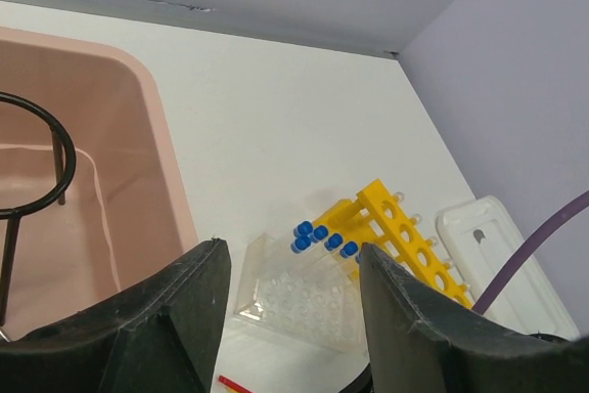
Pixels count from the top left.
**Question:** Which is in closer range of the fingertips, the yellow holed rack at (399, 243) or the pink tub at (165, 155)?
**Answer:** That's the pink tub.

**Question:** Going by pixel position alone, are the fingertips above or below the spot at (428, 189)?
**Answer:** In the image, the fingertips are below the spot at (428, 189).

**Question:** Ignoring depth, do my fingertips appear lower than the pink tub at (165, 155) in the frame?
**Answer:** Yes.

